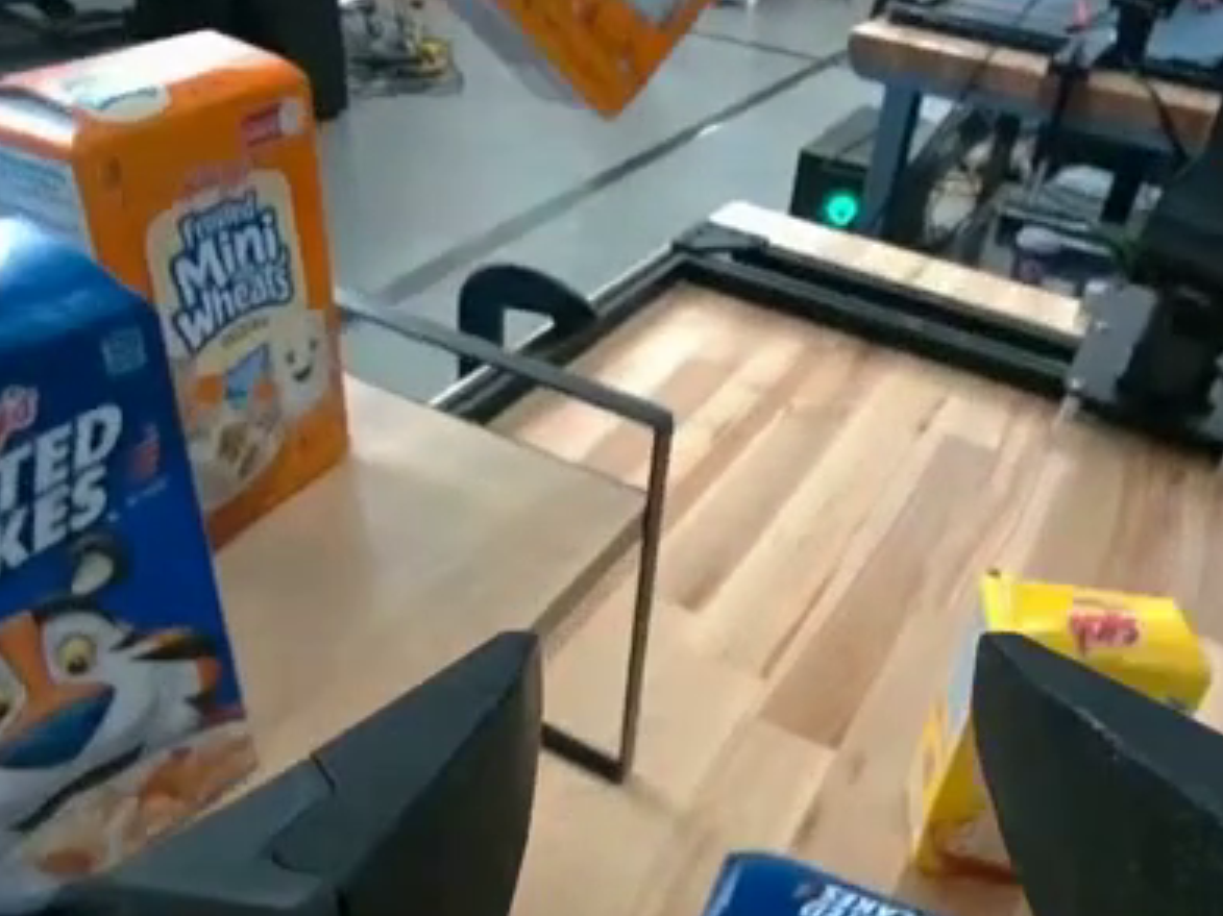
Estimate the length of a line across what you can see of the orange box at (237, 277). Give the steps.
True size ~ 12.6 cm
Edge pixels: (87, 60), (346, 436)
Apparent size = sqrt((346 - 87)**2 + (436 - 60)**2) = 457 px
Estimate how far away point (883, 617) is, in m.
0.52
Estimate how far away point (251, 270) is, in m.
0.27
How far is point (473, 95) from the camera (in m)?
3.91
